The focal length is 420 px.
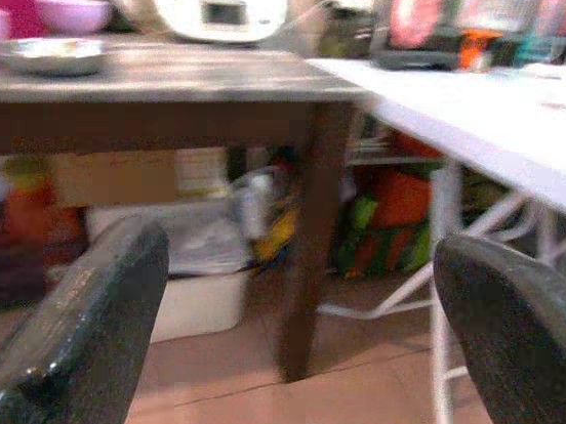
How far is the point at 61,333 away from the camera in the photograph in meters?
0.058

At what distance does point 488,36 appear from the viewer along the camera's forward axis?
37.90 inches

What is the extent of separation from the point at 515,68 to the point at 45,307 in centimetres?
120.9

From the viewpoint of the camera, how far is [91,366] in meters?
0.062

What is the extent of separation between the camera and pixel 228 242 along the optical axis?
1063 millimetres

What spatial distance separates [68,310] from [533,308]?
0.074m

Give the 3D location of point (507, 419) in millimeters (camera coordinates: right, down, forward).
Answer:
(41, 38, 76)

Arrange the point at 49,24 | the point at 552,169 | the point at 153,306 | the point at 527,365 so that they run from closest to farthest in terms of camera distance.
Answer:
the point at 527,365 < the point at 153,306 < the point at 552,169 < the point at 49,24

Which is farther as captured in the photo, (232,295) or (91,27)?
(232,295)

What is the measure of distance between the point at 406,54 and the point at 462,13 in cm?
27.2

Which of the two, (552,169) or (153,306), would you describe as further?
(552,169)

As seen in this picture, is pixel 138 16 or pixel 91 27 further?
pixel 138 16

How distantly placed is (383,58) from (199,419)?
88.2cm

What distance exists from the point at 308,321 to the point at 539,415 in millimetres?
876

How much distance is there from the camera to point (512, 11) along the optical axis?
1.051m

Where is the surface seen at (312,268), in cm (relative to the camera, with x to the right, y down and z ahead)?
(5.9, 11.5, 84.5)

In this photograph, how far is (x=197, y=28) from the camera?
892 millimetres

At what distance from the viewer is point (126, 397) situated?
79 mm

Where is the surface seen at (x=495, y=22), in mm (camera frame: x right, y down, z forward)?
(529, -474, 1046)

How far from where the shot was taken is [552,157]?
1.421 ft

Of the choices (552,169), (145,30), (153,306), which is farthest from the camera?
(145,30)

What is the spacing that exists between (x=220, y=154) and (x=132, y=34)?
0.376m

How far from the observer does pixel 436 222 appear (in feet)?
2.947
